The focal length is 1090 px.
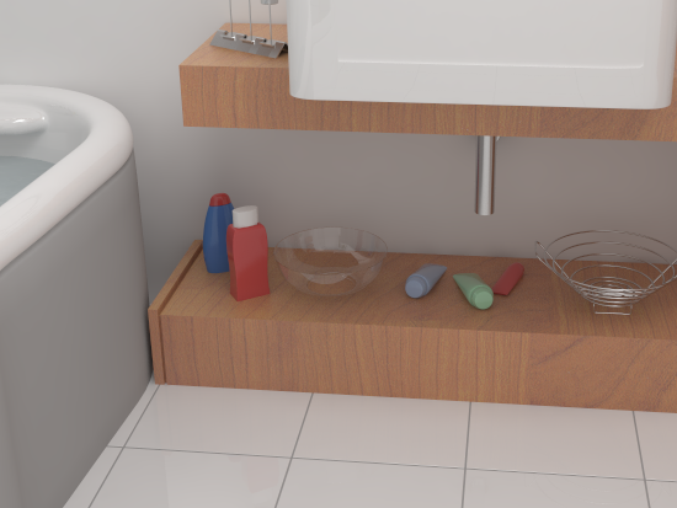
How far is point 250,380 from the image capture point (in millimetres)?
2349

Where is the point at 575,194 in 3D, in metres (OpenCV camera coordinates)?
(0.53, -0.13, 2.44)

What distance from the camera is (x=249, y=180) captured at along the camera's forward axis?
2.55 meters

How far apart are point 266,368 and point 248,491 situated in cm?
35

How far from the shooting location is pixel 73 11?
2438 millimetres

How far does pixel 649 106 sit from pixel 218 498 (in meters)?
1.03

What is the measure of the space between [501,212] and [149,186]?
0.83 m

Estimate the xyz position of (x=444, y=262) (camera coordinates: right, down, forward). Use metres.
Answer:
(0.24, 0.02, 2.50)

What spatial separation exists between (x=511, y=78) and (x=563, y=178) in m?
0.68

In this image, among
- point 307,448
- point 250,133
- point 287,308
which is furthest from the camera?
point 250,133

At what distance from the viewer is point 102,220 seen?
2074mm

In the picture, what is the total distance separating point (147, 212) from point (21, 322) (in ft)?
2.78

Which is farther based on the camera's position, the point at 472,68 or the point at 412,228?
the point at 412,228

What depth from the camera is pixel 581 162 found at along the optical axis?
240cm

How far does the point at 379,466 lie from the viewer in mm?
2097

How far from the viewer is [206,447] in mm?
2174

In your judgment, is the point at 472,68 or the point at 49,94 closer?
the point at 472,68

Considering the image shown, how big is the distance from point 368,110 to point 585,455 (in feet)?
2.57

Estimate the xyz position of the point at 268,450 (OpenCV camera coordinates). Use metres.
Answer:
(-0.13, 0.38, 2.16)

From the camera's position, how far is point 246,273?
2.34 m

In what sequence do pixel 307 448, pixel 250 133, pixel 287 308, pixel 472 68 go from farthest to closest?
pixel 250 133 → pixel 287 308 → pixel 307 448 → pixel 472 68

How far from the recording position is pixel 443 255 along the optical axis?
2541mm

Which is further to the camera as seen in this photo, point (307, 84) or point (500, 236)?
point (500, 236)
